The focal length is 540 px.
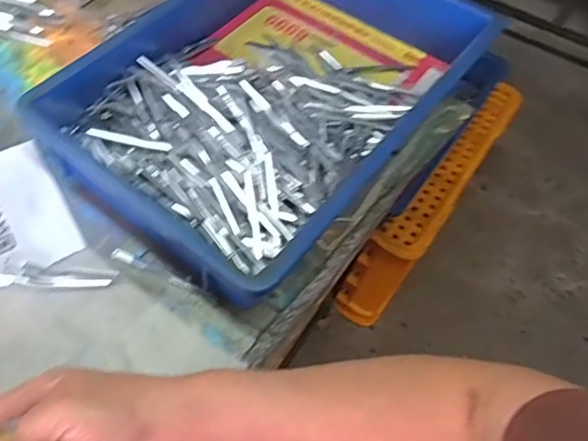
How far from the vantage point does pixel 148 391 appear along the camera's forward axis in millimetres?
283

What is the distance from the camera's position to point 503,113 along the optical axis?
3.462ft

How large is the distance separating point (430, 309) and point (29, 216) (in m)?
0.82

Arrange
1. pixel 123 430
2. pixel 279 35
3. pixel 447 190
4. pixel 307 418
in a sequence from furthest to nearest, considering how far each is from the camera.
1. pixel 447 190
2. pixel 279 35
3. pixel 307 418
4. pixel 123 430

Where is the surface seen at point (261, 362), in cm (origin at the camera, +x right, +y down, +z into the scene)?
(-2.9, 11.5, 43.4)

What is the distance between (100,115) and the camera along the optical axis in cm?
52.7

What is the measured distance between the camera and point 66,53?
0.59 m

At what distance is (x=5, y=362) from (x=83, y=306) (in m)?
0.07

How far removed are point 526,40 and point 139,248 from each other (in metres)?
1.35

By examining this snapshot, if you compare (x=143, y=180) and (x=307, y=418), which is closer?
(x=307, y=418)

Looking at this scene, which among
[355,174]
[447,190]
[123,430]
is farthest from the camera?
[447,190]

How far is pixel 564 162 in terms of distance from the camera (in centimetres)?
131.1

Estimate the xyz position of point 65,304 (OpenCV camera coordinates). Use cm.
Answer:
(-19.5, 7.2, 43.1)

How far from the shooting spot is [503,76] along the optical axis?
3.613ft

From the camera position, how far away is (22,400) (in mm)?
294

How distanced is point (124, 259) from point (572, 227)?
1066 millimetres

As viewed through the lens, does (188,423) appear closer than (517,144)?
Yes

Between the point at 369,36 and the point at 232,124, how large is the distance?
24.5 cm

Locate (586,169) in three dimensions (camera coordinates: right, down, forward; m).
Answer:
(0.615, -0.109, 1.304)

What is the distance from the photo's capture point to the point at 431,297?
1098 millimetres

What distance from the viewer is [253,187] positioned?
0.48 m

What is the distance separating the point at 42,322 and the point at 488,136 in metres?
0.84

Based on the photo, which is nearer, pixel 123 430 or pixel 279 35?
pixel 123 430
